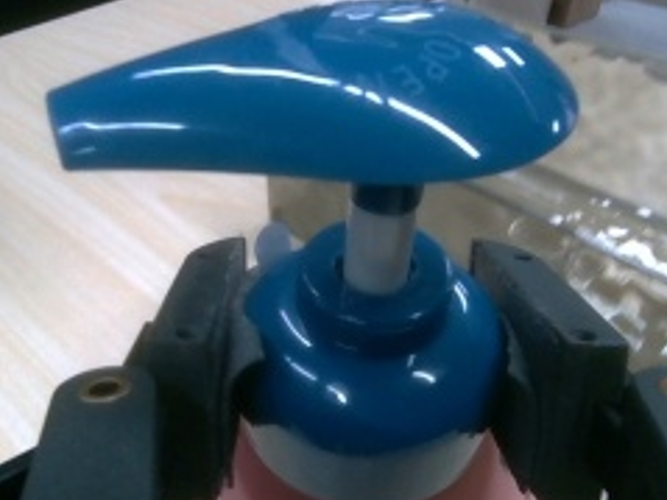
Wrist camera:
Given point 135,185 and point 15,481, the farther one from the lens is point 135,185.
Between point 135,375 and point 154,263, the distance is 235 millimetres.
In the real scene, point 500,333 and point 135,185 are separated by 295 millimetres, point to point.
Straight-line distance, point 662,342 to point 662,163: 162 millimetres.
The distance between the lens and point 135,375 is 67 millimetres.
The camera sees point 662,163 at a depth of 321 millimetres.
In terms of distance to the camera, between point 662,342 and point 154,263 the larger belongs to point 154,263.
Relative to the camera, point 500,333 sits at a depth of 83 millimetres.
